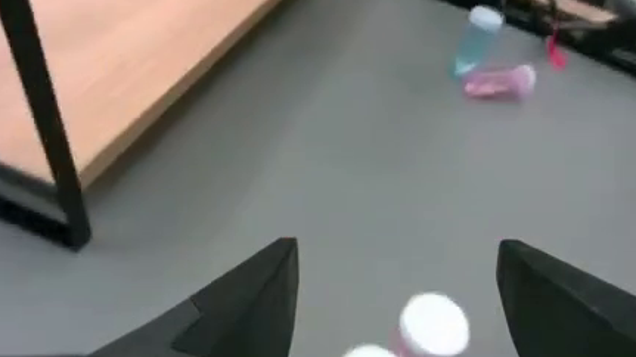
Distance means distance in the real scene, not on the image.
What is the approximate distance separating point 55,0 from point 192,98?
95 mm

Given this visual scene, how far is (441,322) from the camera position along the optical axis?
0.179m

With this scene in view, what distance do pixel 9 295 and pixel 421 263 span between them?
202 millimetres

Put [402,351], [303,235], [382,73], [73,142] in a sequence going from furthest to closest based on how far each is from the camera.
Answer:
[382,73], [303,235], [73,142], [402,351]

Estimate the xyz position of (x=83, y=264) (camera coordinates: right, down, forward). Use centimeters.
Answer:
(-11.1, 4.1, 23.5)

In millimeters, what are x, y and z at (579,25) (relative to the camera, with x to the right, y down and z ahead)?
(280, -164, 487)

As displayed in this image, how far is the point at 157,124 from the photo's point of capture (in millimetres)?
305

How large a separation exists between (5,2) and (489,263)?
260 mm

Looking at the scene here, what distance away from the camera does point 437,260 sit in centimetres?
27.8

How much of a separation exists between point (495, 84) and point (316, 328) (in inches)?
10.83

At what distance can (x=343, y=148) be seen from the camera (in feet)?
1.064

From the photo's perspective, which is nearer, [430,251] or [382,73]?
[430,251]

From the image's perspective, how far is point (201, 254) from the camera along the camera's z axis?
251 millimetres

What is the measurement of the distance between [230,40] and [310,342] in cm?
19.5

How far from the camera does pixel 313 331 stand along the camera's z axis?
0.769ft

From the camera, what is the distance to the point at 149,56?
27.8 cm

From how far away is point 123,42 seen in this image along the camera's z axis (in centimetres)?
28.3

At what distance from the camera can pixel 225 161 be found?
0.970ft

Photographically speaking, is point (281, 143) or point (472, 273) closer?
point (472, 273)

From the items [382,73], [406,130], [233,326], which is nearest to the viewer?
[233,326]

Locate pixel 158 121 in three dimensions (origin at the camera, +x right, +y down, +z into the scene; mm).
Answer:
(-99, -36, 307)

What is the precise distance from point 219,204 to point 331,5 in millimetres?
259
